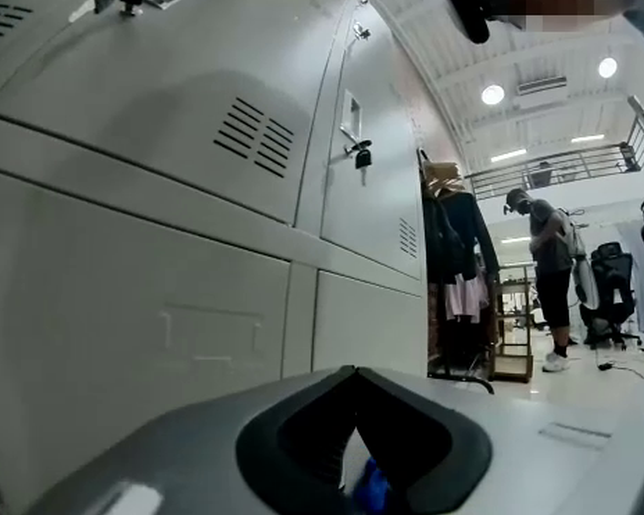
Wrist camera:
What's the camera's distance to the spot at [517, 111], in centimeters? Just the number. 278
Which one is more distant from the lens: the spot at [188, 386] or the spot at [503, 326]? spot at [503, 326]
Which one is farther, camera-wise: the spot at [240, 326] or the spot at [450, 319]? spot at [450, 319]
